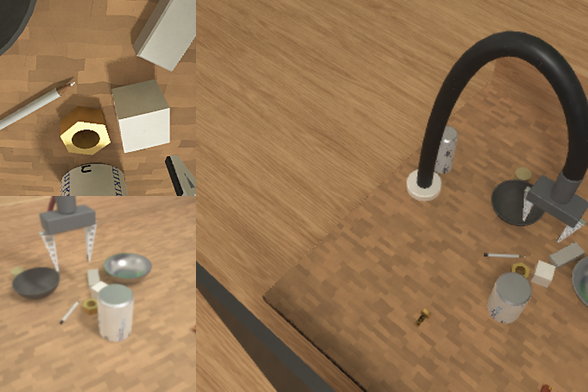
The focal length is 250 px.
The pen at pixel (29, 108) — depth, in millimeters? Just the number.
207
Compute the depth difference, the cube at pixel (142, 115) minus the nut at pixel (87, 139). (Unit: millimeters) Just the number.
-51
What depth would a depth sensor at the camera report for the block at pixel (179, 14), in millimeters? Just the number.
160
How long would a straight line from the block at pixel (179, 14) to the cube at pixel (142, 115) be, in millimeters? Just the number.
75
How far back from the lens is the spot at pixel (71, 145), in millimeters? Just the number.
220
